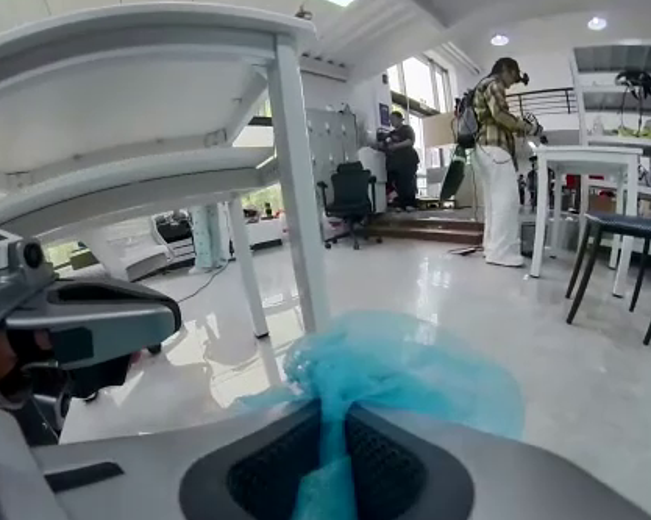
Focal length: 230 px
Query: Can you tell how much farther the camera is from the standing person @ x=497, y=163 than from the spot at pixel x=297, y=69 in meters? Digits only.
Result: 1.00
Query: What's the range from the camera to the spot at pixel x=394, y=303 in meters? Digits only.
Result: 1.09
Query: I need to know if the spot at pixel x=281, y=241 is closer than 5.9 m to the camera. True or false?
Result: True.
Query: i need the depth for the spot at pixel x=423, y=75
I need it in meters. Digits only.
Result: 5.30
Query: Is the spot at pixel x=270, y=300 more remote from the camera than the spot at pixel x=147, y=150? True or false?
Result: True.
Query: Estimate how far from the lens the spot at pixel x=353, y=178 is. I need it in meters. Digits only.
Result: 2.97
